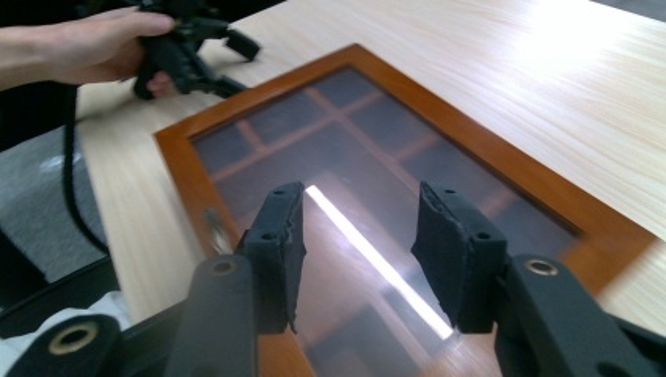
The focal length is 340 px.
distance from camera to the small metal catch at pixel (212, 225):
20.6 cm
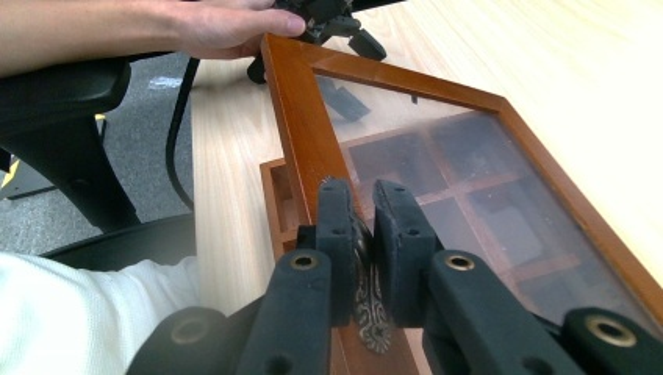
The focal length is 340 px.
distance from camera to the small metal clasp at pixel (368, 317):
9.4 cm
